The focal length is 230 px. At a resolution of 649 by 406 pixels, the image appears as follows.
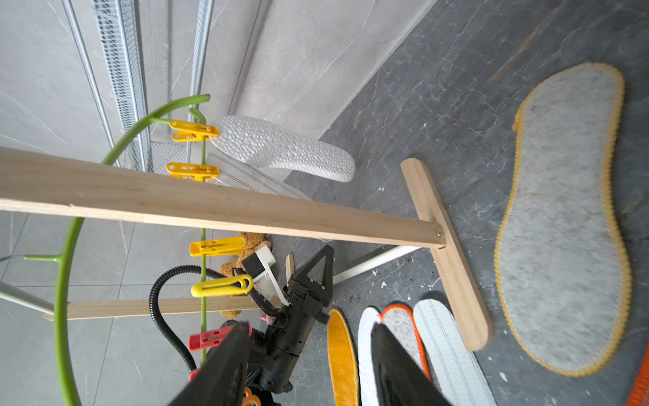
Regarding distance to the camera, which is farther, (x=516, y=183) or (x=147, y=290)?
(x=147, y=290)

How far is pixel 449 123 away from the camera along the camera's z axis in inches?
11.50

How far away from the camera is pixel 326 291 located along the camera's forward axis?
1.157 ft

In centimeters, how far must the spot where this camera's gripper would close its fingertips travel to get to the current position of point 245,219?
8.6

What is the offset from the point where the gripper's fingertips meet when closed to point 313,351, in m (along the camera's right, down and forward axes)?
(0.002, 0.246, 0.392)

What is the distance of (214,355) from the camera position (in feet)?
0.24

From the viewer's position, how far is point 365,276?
0.39 meters

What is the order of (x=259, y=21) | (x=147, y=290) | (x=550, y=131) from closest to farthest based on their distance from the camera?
(x=550, y=131), (x=259, y=21), (x=147, y=290)

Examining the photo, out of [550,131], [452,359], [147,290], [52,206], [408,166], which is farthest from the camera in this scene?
[147,290]

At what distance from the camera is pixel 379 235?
21.3 centimetres

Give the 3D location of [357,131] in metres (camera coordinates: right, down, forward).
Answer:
(0.089, -0.135, 0.456)

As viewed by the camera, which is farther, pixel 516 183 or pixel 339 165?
pixel 339 165

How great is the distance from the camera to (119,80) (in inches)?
15.96

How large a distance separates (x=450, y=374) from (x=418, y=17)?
1.518 ft

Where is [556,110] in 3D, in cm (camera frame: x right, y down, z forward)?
(21.5, -7.6, 20.0)

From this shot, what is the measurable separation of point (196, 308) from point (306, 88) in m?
0.49

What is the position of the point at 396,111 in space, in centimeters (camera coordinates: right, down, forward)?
(13.8, -14.0, 37.2)

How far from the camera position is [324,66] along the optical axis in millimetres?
446

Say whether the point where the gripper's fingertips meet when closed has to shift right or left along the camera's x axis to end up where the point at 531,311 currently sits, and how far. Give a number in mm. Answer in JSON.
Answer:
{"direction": "right", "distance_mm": 191}

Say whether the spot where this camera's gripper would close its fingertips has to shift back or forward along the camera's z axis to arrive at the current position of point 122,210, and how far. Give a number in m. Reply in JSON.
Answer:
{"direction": "forward", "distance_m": 0.029}

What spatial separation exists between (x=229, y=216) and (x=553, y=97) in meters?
0.29

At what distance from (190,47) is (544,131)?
50.5 centimetres

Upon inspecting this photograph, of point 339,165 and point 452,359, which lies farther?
point 339,165

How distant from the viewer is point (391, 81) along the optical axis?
0.39 m

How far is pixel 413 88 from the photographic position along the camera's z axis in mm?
349

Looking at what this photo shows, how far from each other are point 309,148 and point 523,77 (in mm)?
239

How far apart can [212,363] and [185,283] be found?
2.808ft
